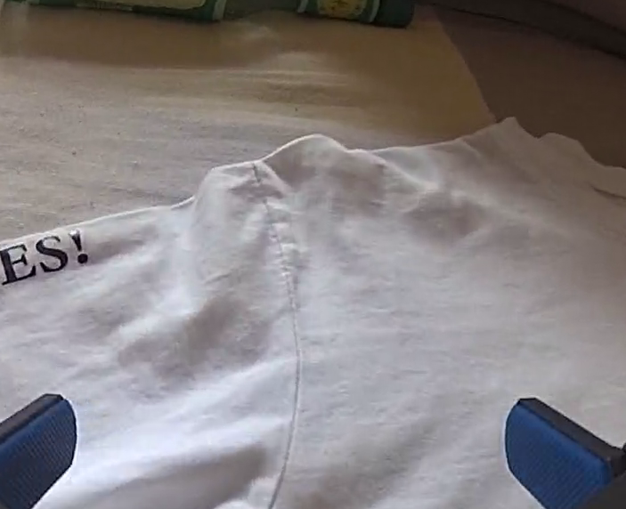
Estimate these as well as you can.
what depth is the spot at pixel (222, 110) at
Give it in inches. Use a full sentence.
The distance between the camera and the spot at pixel (222, 110) comes out to 11.9 inches.
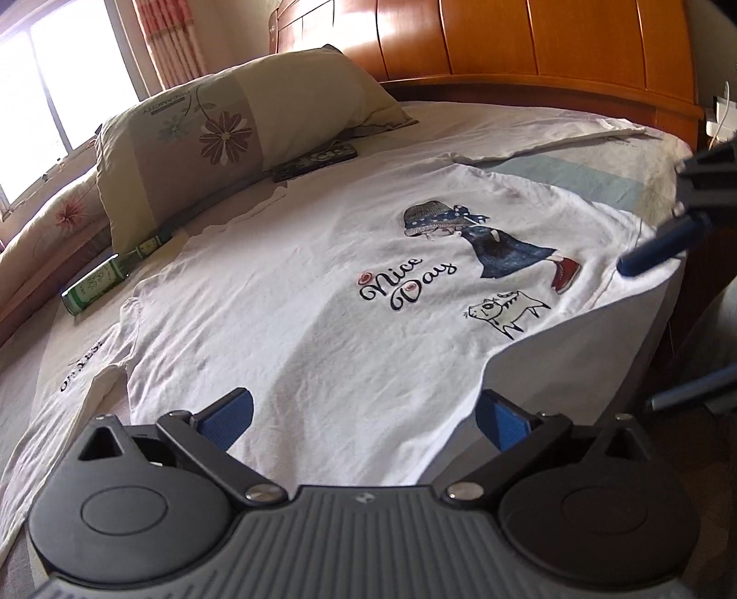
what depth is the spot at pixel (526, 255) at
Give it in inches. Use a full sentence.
The distance between the camera and the spot at pixel (526, 255) comes out to 10.3 inches.
